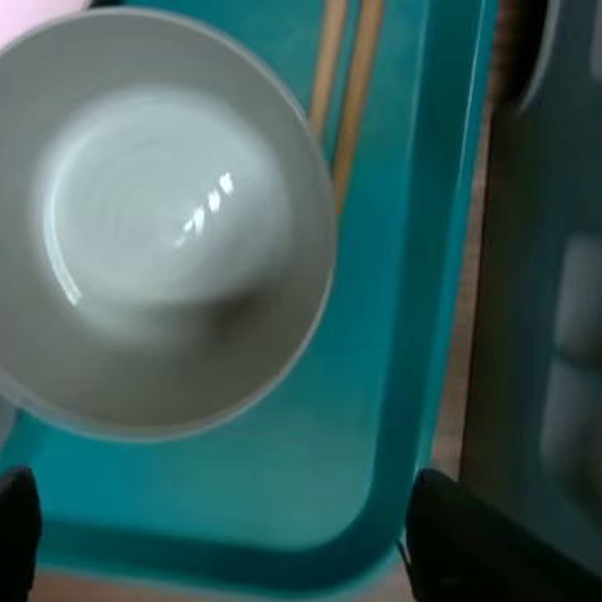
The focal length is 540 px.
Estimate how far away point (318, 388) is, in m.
0.203
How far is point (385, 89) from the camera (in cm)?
17.8
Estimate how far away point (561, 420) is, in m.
0.134
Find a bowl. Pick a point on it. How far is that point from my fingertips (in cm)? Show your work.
Where the fingertips would meet: pixel (220, 498), depth ≈ 9.5 cm
Bowl: pixel (127, 219), depth ≈ 19.6 cm
Forward = object depth - fingertip depth = 19.6 - 9.5 = 10.1 cm
Right of the fingertips ≈ -3.3 cm
Down from the fingertips ≈ -6.3 cm
Straight-line distance = √(forward² + right² + down²) = √(10.1² + (-3.3)² + (-6.3)²) = 12.4 cm
